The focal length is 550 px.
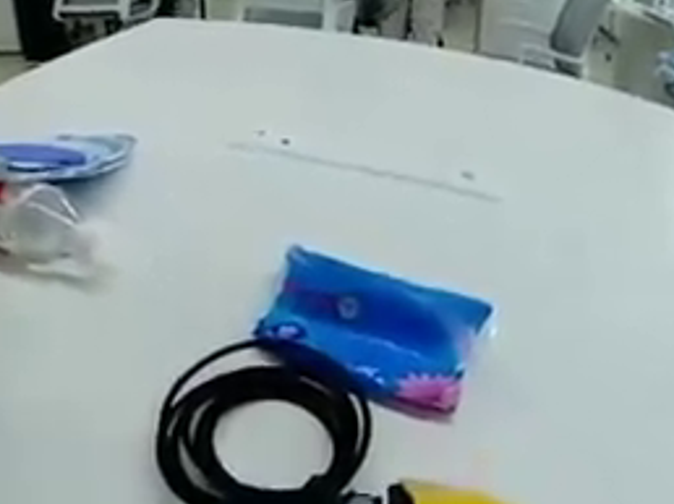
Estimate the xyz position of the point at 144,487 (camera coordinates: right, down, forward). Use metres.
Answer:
(-0.085, 0.113, 0.234)

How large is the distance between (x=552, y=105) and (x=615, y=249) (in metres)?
0.411

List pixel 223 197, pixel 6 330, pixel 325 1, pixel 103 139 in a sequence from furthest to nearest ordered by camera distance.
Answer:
pixel 325 1, pixel 103 139, pixel 223 197, pixel 6 330

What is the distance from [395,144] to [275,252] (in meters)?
0.249

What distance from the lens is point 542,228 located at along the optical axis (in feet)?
1.584

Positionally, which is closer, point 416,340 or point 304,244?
point 416,340

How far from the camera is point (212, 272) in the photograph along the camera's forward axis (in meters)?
0.380

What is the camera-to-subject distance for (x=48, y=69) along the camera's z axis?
79.4cm

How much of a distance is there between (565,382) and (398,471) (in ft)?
0.443

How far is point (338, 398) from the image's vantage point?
28.9cm

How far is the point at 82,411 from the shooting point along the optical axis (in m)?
0.264

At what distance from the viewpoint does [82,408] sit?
0.873ft

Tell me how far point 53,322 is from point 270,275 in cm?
15.2

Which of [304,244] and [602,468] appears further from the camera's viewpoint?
[304,244]

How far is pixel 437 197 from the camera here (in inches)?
19.94

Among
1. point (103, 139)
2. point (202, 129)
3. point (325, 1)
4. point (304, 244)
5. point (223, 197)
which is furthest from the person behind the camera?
point (325, 1)

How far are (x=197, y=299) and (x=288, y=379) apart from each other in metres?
0.095

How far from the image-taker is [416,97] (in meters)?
0.749

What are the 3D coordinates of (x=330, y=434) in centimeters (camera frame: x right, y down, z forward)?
(0.0, 9.4, 27.8)

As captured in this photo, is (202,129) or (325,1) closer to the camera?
(202,129)

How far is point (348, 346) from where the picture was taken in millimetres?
315

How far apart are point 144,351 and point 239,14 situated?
8.137 feet

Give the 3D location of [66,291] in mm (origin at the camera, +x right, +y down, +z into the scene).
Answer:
(-183, 27, 344)
